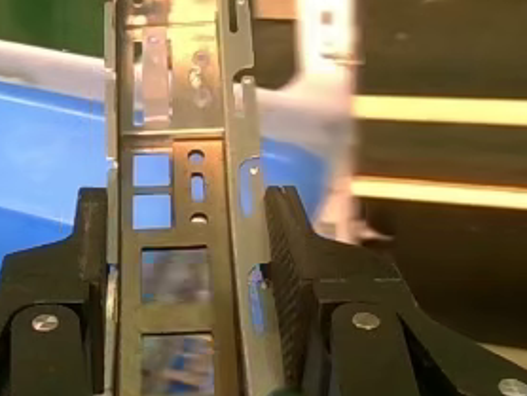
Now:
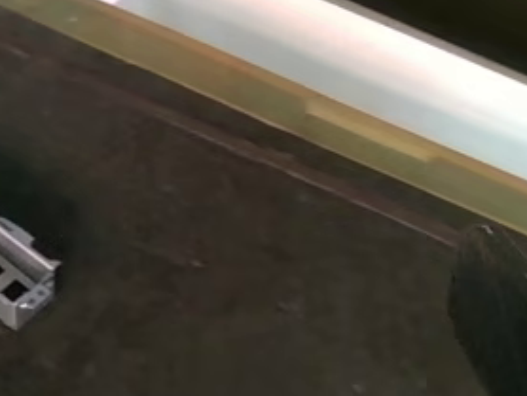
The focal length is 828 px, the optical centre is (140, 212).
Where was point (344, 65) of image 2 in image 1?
out of view
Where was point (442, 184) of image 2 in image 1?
out of view
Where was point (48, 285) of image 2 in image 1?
out of view
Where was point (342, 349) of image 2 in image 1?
out of view
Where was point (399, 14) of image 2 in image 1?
out of view
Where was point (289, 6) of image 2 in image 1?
out of view
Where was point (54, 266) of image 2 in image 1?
out of view
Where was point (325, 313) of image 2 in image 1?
out of view
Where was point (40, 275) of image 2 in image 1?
out of view
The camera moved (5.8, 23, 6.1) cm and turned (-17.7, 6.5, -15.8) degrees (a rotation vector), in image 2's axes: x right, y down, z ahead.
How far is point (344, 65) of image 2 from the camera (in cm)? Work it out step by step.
Match in image 1: out of view, so can't triangulate
Estimated depth: about 58.5 cm
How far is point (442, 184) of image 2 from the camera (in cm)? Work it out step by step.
Match in image 1: out of view, so can't triangulate
Estimated depth: about 45.6 cm
